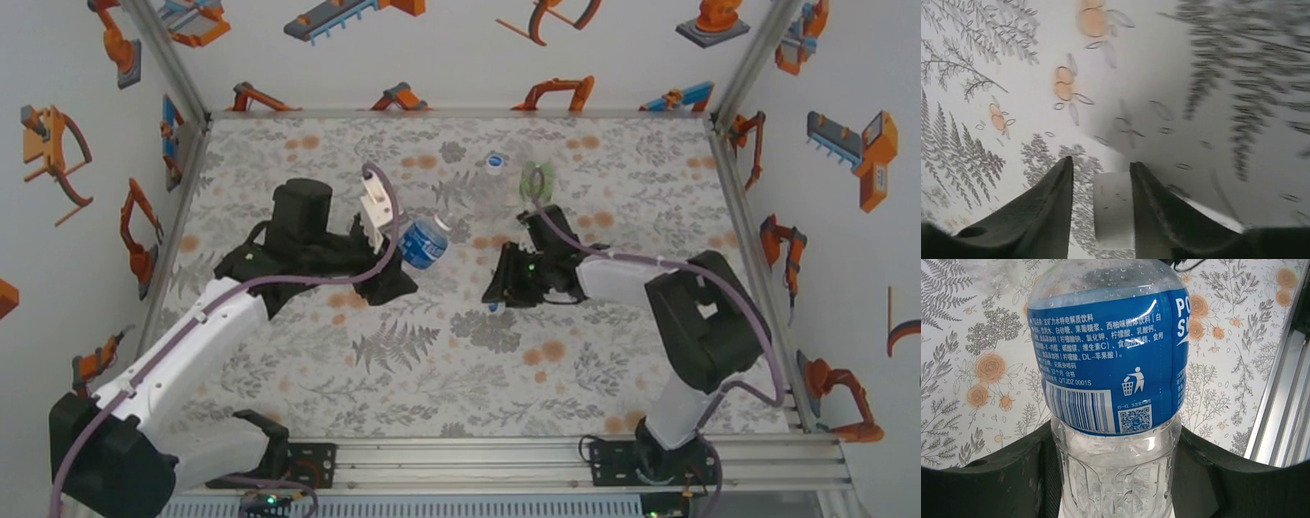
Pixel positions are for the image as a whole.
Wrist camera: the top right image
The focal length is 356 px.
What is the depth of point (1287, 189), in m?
0.113
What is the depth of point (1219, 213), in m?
0.134
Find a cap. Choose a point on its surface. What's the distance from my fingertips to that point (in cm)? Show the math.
Where the fingertips would meet: pixel (1101, 168), depth ~ 14.9 cm
Cap: pixel (1114, 209), depth ~ 14.0 cm
Ahead = object depth - fingertip depth = 14.0 - 14.9 = -0.9 cm
Right of the fingertips ~ 0.5 cm
Down from the fingertips ~ 1.5 cm
Total distance = sqrt(ahead**2 + right**2 + down**2) = sqrt((-0.9)**2 + 0.5**2 + 1.5**2) = 1.8 cm
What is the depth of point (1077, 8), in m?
0.133
